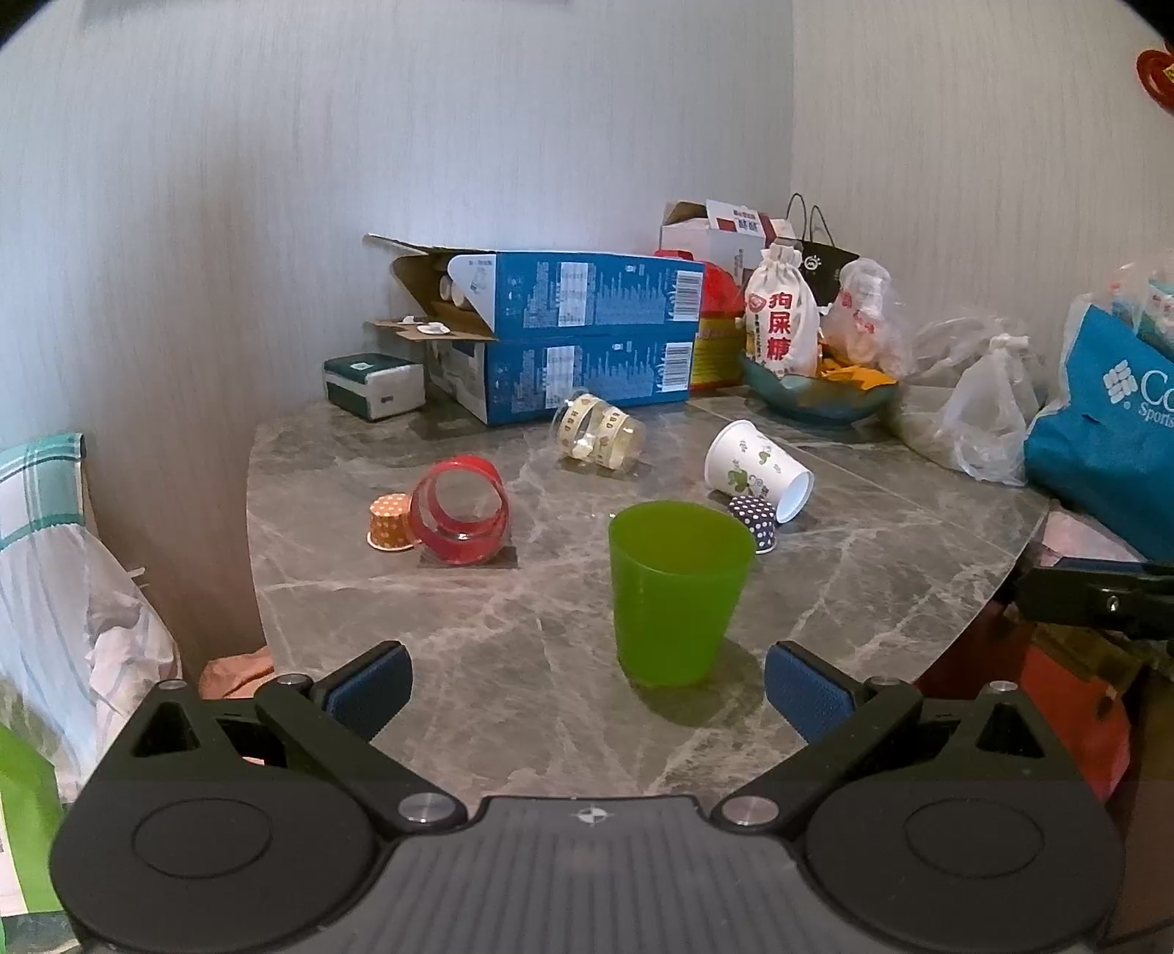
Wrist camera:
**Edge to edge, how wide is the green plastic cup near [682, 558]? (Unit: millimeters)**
61mm

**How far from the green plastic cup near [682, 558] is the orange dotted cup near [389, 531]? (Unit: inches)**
8.5in

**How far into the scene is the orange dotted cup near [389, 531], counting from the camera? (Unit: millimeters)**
379mm

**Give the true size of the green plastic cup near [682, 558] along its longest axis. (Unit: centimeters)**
9.7cm

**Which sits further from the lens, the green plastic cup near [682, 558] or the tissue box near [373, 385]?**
the tissue box

